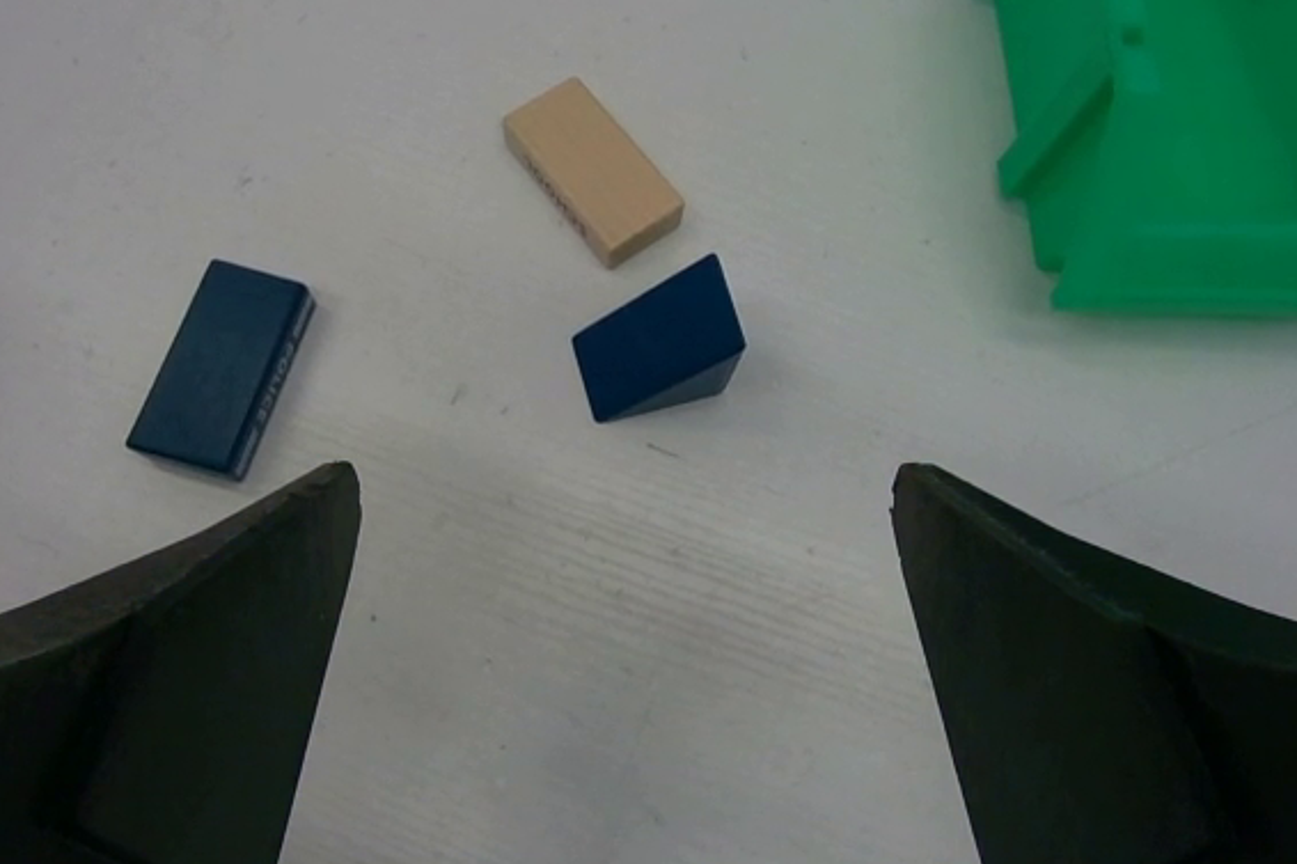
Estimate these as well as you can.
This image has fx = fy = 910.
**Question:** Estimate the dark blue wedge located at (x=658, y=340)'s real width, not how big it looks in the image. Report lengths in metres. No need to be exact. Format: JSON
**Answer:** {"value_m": 0.03}

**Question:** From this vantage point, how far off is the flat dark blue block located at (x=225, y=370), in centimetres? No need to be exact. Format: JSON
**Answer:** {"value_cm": 25}

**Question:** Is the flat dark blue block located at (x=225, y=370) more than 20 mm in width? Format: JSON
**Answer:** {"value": true}

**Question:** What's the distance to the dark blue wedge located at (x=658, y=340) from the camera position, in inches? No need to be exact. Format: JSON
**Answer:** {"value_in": 10}

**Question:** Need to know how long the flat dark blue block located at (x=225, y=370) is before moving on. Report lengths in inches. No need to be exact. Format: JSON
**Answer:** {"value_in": 2}

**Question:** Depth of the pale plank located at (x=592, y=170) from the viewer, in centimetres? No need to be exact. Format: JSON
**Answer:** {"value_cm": 28}

